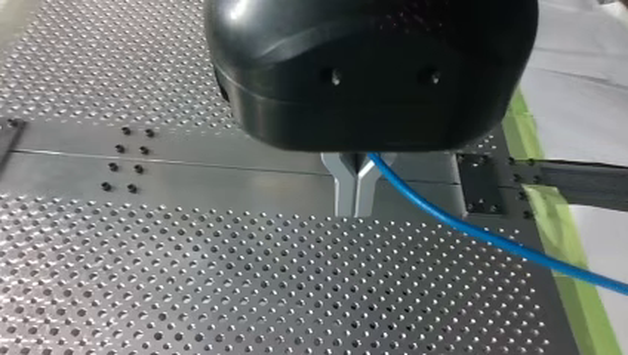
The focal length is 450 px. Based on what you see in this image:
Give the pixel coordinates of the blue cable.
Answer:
(474,225)

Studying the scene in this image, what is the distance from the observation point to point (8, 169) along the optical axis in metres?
0.542

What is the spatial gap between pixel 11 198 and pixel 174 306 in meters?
0.238

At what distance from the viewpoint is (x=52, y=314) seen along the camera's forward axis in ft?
1.485

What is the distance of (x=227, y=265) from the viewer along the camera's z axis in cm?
50.5

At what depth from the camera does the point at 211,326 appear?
0.463m

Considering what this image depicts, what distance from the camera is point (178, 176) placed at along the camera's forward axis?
0.564 meters

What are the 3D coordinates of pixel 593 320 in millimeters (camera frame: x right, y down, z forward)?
(312, 147, 513)

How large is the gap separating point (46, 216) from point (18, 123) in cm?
15.3

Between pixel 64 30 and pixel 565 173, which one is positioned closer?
pixel 565 173

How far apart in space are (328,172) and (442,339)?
246mm

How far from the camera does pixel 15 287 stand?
0.463 m

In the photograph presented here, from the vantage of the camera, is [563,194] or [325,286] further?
[563,194]

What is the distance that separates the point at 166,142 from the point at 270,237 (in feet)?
0.641

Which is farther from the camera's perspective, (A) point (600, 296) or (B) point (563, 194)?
(B) point (563, 194)

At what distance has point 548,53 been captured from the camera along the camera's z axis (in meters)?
0.803

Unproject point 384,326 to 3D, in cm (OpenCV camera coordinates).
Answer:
(6.9, 14.3, 47.9)

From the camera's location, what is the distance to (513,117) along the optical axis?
2.268 ft
